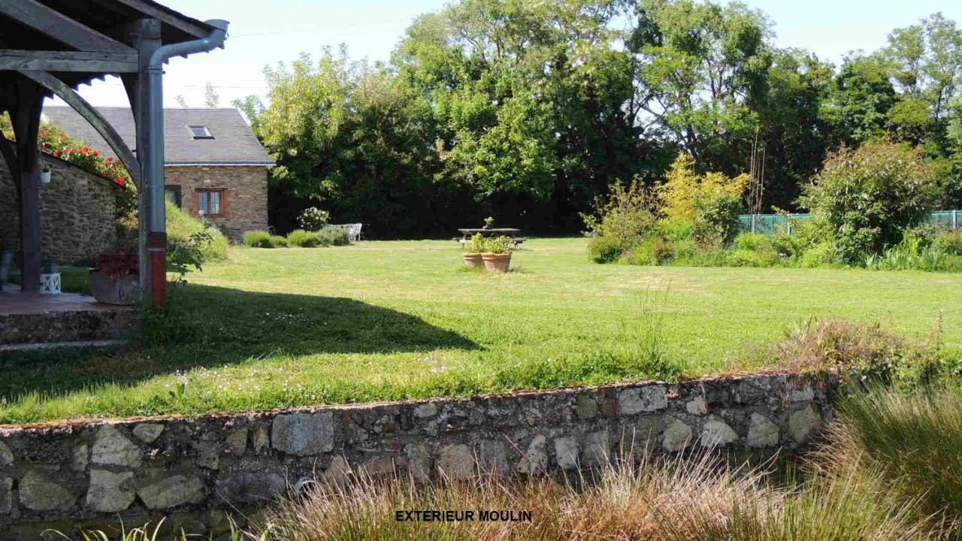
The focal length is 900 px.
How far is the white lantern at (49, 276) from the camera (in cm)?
986.7
